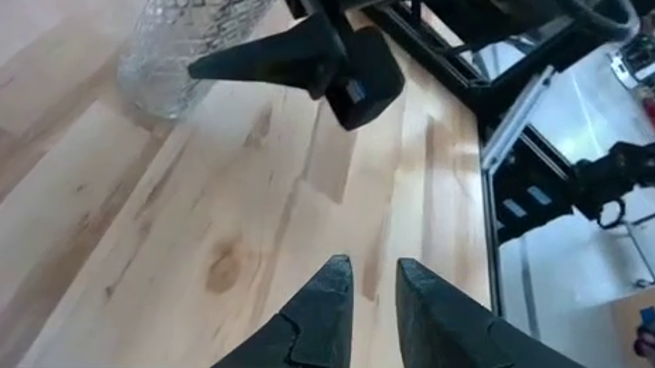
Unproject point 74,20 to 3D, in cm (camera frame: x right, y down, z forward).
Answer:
(-15.8, -10.2, 29.1)

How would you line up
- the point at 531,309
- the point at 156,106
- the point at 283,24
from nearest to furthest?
the point at 156,106
the point at 283,24
the point at 531,309

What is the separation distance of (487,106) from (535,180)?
0.525 feet

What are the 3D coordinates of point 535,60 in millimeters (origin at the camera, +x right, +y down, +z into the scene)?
(263, -156, 577)

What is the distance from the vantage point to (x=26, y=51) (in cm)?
25.9

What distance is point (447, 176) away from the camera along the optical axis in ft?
1.645

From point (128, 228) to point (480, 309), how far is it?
0.700ft

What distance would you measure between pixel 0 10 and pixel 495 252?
45.9cm

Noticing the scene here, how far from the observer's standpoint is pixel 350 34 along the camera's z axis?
251 millimetres

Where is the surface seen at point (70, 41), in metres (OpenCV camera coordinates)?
(-0.155, -0.085, 0.281)

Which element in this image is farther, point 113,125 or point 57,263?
point 113,125

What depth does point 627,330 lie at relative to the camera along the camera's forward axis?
298.3cm

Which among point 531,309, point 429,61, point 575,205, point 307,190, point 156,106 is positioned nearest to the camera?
point 156,106

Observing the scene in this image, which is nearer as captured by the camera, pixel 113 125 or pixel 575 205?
pixel 113 125

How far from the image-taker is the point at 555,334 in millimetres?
2507

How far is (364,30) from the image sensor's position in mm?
252

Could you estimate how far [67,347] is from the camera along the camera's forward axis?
19.9 cm

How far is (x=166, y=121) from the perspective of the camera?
0.296 meters

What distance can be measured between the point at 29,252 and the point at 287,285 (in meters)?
0.142

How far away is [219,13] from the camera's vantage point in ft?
0.802

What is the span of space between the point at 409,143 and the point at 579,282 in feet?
10.250

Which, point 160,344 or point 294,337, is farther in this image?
point 160,344

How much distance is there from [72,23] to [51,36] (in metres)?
0.020
